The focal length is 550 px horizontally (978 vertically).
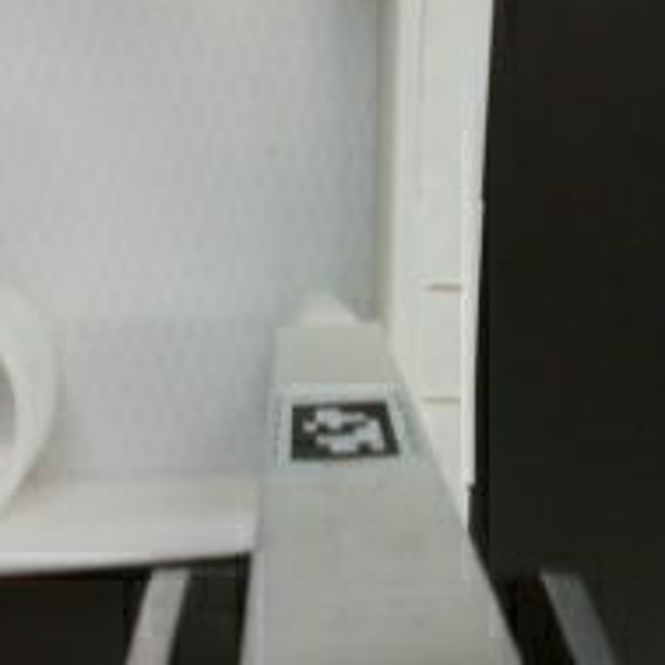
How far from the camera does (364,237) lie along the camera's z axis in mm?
194

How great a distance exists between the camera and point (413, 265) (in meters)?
0.171

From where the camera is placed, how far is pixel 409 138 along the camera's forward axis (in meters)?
0.168

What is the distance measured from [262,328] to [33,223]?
7.5 cm

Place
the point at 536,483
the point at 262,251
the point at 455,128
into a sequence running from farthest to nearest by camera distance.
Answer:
the point at 536,483 → the point at 262,251 → the point at 455,128

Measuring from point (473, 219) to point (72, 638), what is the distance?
6.21 inches

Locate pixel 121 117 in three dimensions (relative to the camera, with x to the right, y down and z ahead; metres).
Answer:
(-0.068, -0.039, 0.179)

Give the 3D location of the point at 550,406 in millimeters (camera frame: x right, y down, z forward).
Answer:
(83, 16, 213)

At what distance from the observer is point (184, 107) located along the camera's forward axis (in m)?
0.182

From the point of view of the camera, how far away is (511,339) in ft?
0.683

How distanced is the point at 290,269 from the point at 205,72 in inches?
1.81

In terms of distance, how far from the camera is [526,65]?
0.199 meters

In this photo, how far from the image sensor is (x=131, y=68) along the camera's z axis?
7.00 inches

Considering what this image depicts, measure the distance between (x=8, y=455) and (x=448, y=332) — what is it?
0.141m

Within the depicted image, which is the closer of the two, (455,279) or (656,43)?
(455,279)

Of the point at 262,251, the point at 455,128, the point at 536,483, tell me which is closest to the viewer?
the point at 455,128

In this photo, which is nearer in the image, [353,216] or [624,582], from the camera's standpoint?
[353,216]

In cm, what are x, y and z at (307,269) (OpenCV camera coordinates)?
(-0.9, -1.2, 19.2)

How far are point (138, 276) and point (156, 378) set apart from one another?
0.80 inches

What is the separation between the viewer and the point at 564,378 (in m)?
0.213

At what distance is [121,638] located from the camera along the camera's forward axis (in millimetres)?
197

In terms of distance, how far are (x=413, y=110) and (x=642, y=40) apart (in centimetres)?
10.0
